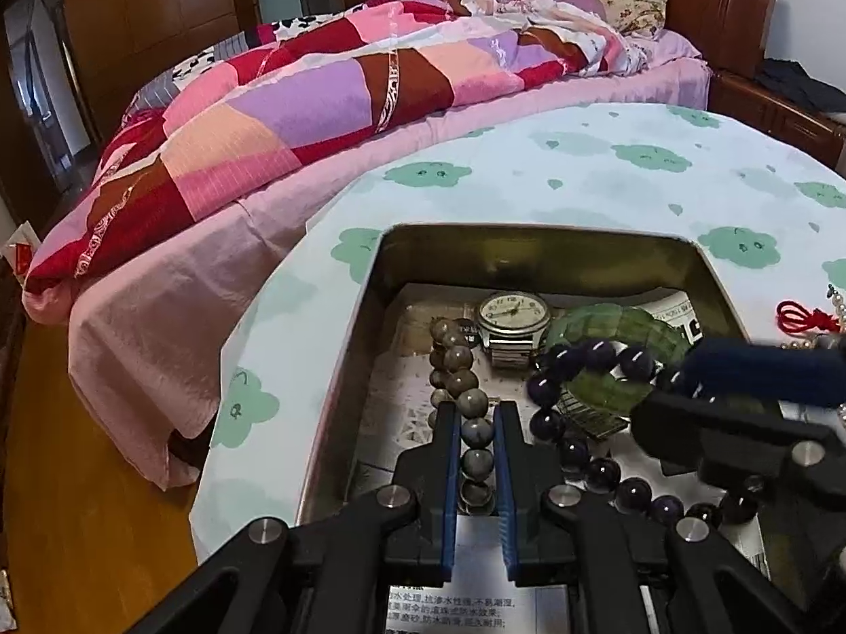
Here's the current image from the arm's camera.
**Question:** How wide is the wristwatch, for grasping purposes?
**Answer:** The wristwatch: about 28 mm.

